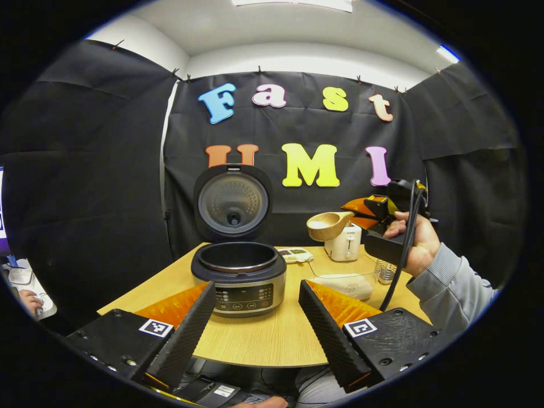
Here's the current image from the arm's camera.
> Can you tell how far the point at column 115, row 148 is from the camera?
It's 63.1cm away.
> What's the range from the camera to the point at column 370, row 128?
The depth is 98.2cm.
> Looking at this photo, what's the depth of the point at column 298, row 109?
The camera is 99.6cm from the point at column 298, row 109.
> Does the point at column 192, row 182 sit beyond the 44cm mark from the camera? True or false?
True
